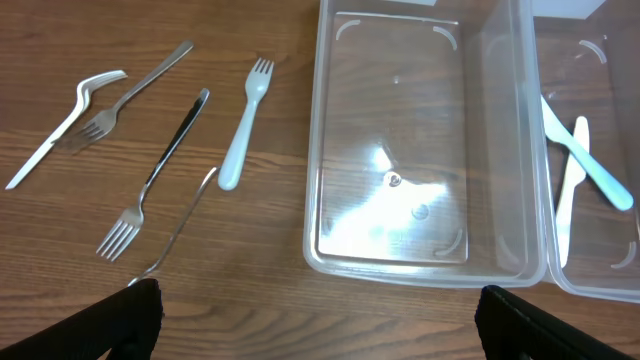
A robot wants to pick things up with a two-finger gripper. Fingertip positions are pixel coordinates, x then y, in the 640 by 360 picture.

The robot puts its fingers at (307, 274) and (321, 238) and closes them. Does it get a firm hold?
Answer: No

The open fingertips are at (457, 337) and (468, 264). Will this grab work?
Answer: No

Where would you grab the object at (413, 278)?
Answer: [[358, 293], [380, 247]]

